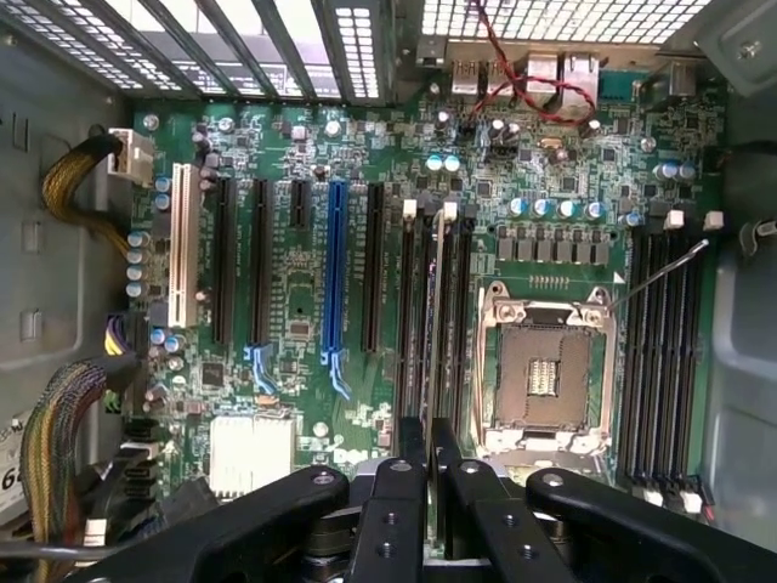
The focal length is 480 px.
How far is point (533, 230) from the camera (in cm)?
26.0
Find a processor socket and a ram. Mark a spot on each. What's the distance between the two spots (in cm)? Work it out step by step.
Processor socket: pixel (539, 364), depth ≈ 26.2 cm
Ram: pixel (429, 328), depth ≈ 26.1 cm
Gap in the image plane ≈ 6.4 cm
Depth gap = 26.2 - 26.1 = 0.1 cm
Distance = √(gap in the image plane² + depth gap²) = √(6.4² + 0.1²) = 6.4 cm
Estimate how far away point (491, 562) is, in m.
0.076
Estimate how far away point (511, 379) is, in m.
0.262
